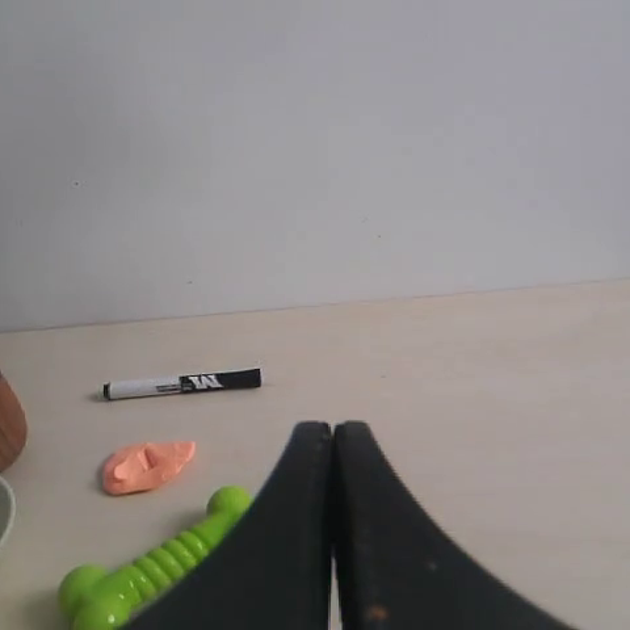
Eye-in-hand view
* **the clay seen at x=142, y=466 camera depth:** 51.3 centimetres.
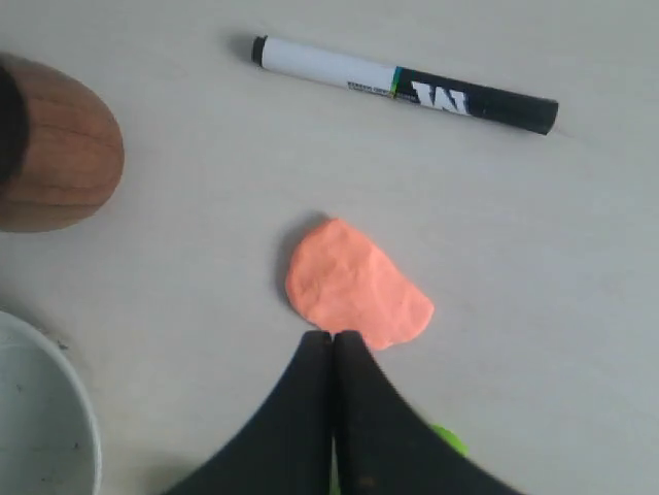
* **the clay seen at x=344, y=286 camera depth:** 23.9 centimetres.
